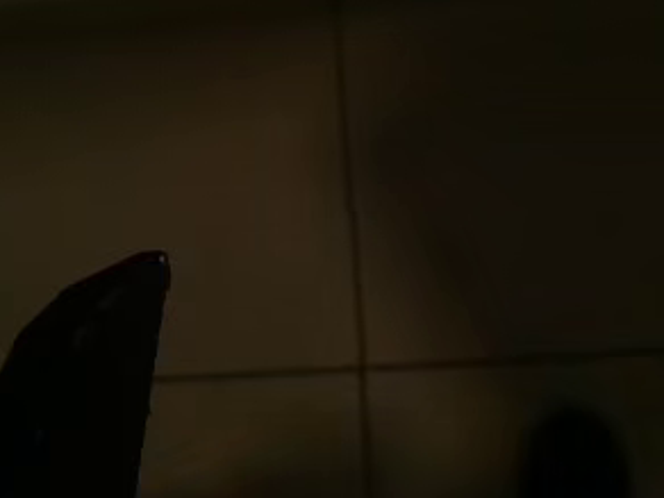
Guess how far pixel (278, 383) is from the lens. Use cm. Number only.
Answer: 64.6
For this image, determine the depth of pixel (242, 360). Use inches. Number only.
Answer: 25.7
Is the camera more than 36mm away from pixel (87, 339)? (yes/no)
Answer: Yes
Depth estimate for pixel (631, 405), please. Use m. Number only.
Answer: 0.611
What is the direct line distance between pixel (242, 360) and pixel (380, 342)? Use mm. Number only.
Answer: 99
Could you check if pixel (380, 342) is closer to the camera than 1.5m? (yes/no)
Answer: Yes
